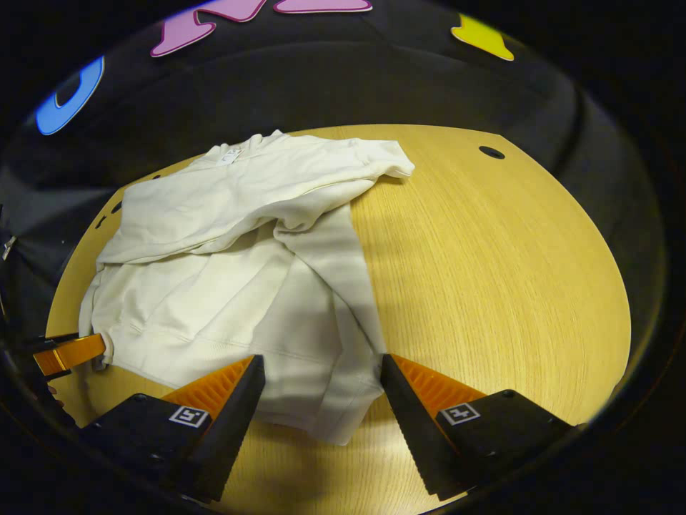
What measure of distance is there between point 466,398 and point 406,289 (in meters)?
0.116

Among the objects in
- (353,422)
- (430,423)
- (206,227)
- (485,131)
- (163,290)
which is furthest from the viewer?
(485,131)

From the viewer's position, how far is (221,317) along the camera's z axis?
0.155 meters

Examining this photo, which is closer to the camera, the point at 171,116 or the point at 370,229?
the point at 370,229

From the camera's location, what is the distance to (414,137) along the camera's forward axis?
0.376 metres

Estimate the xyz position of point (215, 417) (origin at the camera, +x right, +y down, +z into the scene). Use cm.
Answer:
(-5.2, 7.8, 6.4)

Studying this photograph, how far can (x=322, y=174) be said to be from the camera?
0.776ft

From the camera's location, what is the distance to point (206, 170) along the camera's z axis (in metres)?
0.279

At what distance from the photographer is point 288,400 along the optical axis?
0.123m

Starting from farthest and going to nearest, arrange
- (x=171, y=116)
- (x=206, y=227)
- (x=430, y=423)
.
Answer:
(x=171, y=116) > (x=206, y=227) > (x=430, y=423)

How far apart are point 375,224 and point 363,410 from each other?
19.1 centimetres

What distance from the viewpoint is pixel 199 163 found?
0.338 m

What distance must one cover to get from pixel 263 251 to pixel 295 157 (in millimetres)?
168

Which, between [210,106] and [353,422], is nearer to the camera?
[353,422]

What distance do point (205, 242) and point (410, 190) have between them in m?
0.244

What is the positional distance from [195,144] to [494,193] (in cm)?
57.9

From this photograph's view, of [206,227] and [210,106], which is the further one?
[210,106]

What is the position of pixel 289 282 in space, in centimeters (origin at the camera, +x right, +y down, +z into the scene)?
(-4.2, 2.2, 17.7)

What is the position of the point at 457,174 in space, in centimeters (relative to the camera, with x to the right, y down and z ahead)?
(17.2, -13.8, 29.2)

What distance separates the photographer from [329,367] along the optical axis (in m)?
0.139

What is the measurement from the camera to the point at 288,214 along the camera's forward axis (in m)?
0.178

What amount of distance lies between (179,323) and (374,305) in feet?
0.536

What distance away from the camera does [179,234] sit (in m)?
0.209
